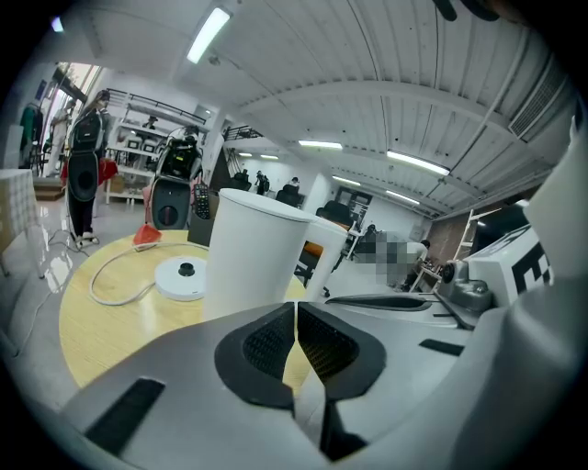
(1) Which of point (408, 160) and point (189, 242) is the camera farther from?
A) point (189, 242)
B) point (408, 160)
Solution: B) point (408, 160)
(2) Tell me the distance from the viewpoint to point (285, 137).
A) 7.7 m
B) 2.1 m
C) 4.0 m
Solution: C) 4.0 m
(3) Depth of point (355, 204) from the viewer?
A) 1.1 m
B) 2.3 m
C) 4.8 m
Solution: C) 4.8 m
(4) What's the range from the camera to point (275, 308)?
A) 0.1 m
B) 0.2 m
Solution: A) 0.1 m
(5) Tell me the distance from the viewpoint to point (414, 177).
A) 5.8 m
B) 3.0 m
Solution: B) 3.0 m
